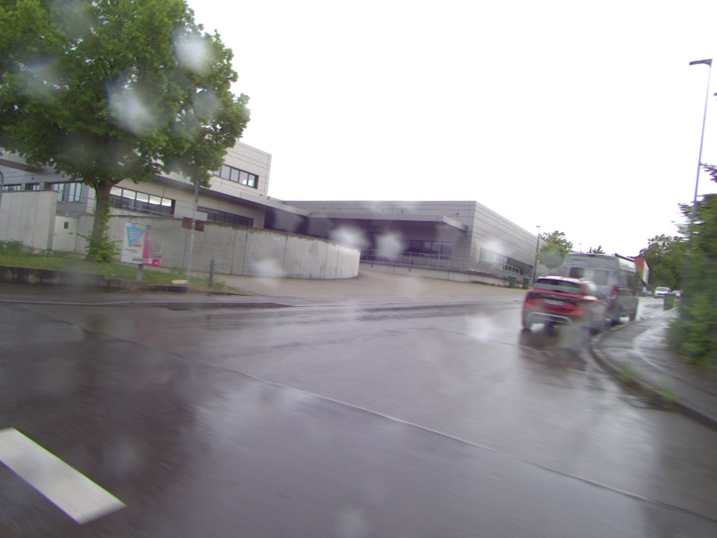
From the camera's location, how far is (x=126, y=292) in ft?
37.9

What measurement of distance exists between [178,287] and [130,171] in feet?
16.7

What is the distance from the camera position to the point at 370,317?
11.8 metres

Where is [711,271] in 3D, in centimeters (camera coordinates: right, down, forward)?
(707, 5, 862)

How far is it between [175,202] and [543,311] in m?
32.2

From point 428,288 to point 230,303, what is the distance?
54.4ft

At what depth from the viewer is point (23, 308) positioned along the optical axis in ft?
28.4

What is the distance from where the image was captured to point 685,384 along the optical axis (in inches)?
268

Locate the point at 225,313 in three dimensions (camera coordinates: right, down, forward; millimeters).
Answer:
(-3067, 1004, 10331)

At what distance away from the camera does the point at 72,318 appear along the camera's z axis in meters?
8.23

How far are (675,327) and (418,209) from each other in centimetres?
3400

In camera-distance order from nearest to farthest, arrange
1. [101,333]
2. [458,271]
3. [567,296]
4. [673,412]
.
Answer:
[673,412] → [101,333] → [567,296] → [458,271]

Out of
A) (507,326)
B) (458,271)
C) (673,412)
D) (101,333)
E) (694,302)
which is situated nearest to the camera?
(673,412)

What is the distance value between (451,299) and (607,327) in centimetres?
828

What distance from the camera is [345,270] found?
25.5m

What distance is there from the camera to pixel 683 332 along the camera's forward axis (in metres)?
9.19

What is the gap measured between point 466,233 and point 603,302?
27.6 metres

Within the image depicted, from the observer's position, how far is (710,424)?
204 inches

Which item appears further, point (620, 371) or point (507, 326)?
point (507, 326)

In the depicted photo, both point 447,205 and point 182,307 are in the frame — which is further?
point 447,205

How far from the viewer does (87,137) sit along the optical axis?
13120 mm

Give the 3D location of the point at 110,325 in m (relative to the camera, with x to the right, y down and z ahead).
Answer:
(-4.39, 0.97, 7.98)

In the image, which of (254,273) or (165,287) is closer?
(165,287)
